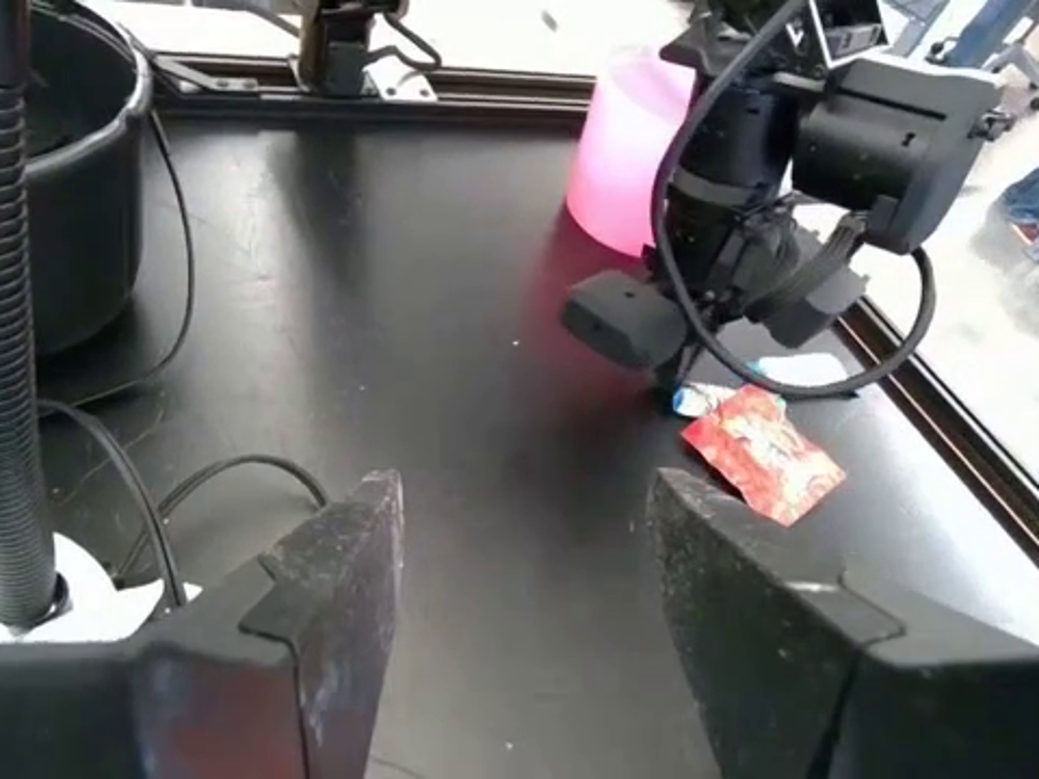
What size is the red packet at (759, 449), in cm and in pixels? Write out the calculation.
Actual size ≈ 8.4 cm
Opposite edges: (718, 404), (811, 507)
Apparent size = √((811 − 718)² + (507 − 404)²) = 139 px
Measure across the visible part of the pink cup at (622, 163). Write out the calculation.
Actual size ≈ 16.1 cm
Opposite edges: (602, 244), (652, 51)
Apparent size = √((652 − 602)² + (244 − 51)²) = 199 px
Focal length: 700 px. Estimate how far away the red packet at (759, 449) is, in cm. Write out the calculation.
Depth = focal length × actual size / apparent size = 700 × 8.4 / 139 = 42.3 cm
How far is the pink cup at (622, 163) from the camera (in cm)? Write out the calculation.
Depth = focal length × actual size / apparent size = 700 × 16.1 / 199 = 56.6 cm
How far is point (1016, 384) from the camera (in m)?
2.107
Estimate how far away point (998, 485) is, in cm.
48.8
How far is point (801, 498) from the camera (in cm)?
43.4
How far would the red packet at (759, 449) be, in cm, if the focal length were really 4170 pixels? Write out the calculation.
Depth = focal length × actual size / apparent size = 4170 × 8.4 / 139 = 252.0 cm
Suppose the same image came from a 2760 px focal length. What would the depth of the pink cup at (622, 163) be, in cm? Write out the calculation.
Depth = focal length × actual size / apparent size = 2760 × 16.1 / 199 = 223.3 cm
